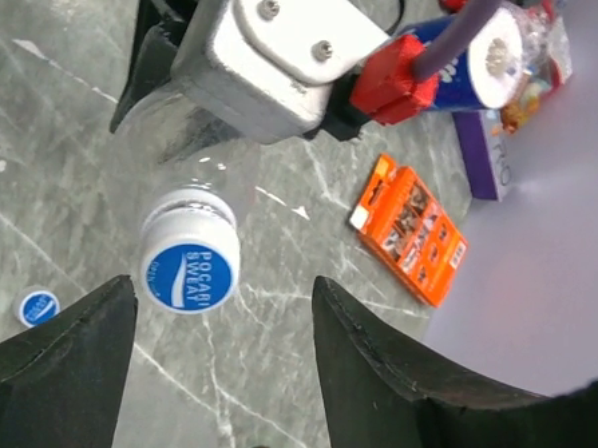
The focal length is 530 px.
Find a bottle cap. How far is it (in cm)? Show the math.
Location: (190, 240)
Edges: (189, 190), (189, 313)
Size in pixels = 313 - 190 = 123 px
True size ≈ 3.7 cm
Depth = focal length × true size / size in pixels = 530 × 3.7 / 123 = 15.9 cm
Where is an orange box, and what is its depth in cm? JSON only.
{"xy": [400, 221], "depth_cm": 61.1}
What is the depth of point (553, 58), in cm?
70.0
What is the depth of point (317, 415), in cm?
60.8
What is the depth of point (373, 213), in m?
0.596
